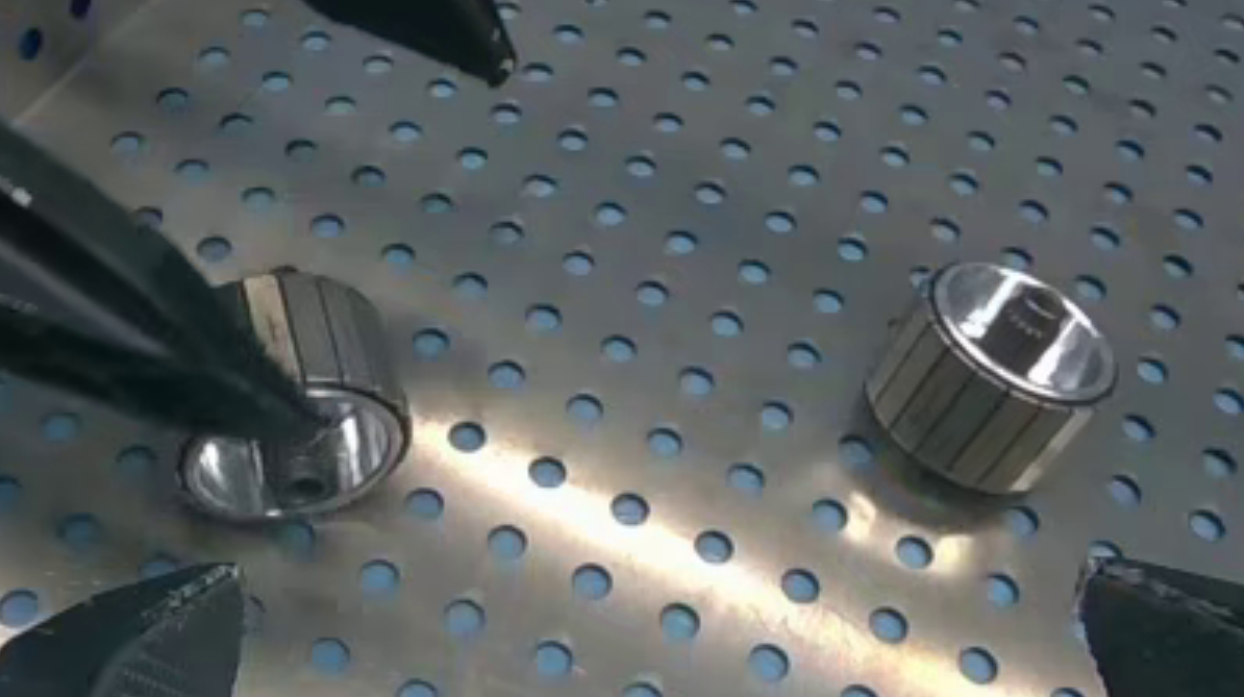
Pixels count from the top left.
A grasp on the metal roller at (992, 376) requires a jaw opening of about 1.3 inches.
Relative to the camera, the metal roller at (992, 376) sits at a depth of 7.9 inches.
